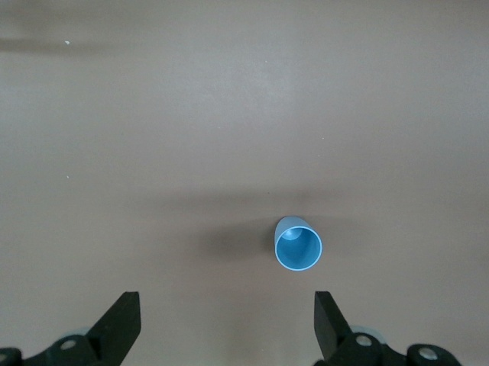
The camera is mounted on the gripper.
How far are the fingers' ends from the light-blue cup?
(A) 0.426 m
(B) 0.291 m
(A) 0.426 m
